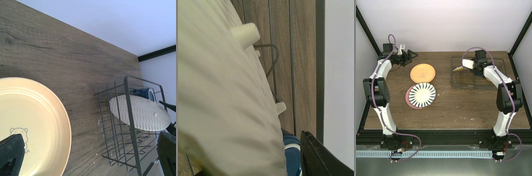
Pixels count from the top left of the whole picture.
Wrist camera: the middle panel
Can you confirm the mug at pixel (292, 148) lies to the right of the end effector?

Yes

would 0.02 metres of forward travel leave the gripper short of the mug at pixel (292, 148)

Yes

